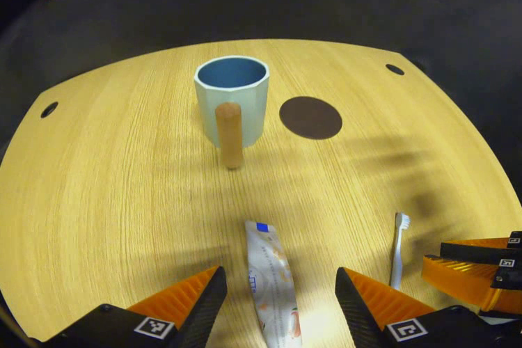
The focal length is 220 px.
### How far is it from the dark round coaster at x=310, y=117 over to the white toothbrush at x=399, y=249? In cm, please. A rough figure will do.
approx. 22 centimetres

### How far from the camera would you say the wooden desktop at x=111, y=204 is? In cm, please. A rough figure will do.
approx. 20 centimetres

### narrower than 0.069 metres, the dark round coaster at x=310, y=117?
nope

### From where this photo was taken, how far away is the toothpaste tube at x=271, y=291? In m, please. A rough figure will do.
approx. 0.17 metres

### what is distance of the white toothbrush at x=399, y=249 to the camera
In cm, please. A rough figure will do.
approx. 21 centimetres

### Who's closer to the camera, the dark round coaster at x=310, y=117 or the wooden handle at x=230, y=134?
the wooden handle

